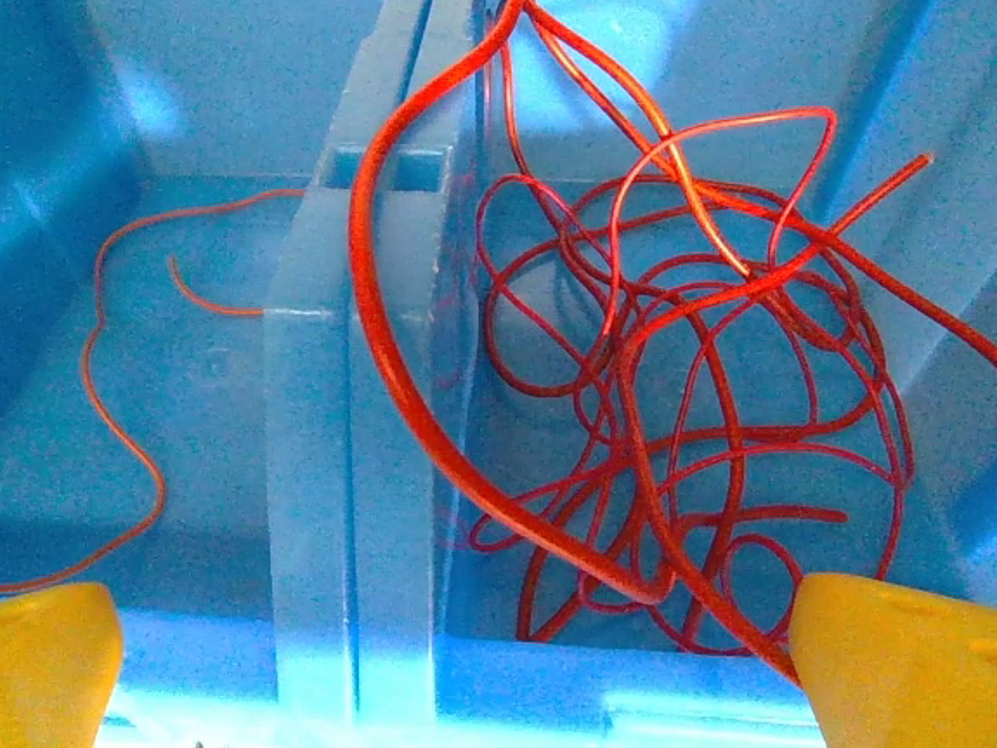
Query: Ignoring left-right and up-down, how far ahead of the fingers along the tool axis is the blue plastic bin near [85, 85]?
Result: Roughly 20 cm
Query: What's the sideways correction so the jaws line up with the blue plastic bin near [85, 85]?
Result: Left by 14 cm
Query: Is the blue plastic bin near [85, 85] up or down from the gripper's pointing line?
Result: Up
